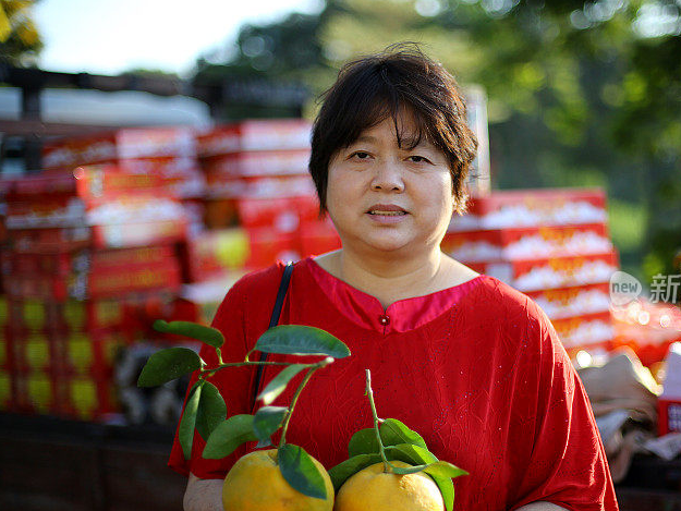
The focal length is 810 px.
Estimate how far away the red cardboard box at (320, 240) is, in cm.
434.4
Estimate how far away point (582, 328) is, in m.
3.87
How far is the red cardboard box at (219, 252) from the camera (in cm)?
417.6
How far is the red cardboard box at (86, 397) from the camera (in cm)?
364.8
